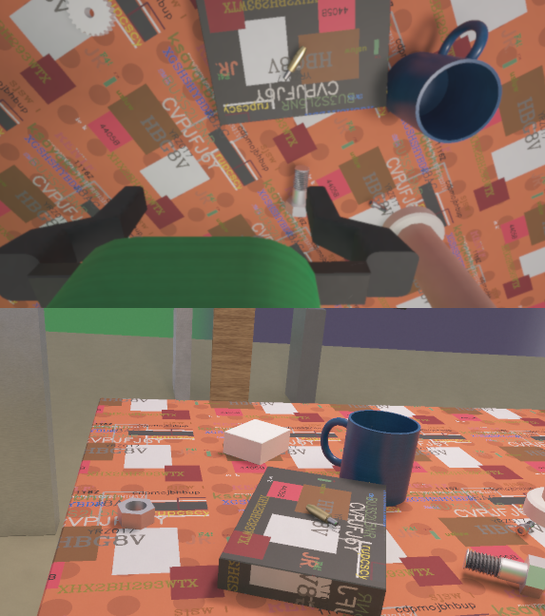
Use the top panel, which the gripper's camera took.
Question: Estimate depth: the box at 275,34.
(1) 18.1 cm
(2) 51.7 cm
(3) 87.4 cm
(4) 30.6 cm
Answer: 4

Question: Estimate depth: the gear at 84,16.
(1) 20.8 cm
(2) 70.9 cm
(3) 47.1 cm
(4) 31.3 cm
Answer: 4

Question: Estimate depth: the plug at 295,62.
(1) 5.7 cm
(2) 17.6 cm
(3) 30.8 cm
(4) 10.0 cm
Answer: 3

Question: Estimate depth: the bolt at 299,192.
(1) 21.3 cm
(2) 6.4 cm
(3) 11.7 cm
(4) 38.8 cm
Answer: 4

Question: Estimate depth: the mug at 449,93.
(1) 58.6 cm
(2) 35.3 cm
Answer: 2

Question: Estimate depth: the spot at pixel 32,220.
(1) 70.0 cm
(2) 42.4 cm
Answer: 2

